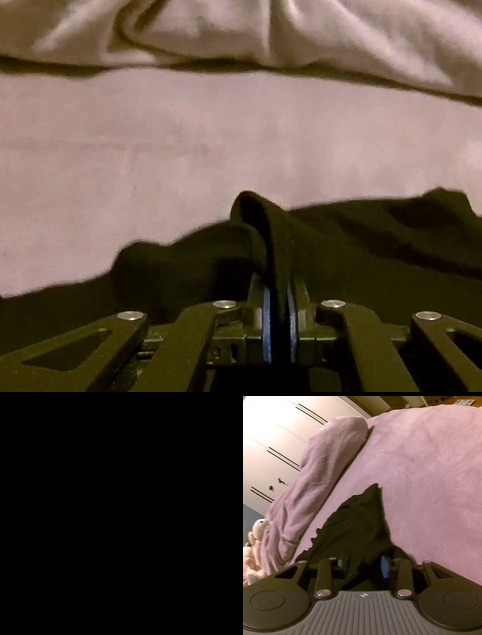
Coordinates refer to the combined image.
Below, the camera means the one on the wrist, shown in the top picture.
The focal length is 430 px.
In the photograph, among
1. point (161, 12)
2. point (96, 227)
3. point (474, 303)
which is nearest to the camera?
point (474, 303)

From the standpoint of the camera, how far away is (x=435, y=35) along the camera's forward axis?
381mm

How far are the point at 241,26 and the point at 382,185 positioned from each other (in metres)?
0.19

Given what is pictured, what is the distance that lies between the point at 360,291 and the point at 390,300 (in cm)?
1.6

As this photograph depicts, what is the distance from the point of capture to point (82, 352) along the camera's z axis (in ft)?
0.28

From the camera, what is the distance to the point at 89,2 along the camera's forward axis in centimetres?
32.1

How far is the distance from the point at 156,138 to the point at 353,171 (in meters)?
0.14

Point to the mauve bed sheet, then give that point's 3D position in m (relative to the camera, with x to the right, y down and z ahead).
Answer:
[39, 156], at (-0.142, -0.026, 0.280)

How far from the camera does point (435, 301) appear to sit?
0.20 metres

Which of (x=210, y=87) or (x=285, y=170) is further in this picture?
(x=210, y=87)

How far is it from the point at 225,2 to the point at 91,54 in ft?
0.42

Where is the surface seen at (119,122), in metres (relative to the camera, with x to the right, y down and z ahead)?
(-0.092, -0.054, 0.314)

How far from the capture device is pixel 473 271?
229 mm

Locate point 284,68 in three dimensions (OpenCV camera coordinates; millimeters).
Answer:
(40, -121, 399)

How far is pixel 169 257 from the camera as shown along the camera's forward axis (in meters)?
0.21

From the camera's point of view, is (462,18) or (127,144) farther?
(462,18)

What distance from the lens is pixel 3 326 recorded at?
185 mm

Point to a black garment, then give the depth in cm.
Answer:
[446, 260], 23.1 cm

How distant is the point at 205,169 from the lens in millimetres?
290
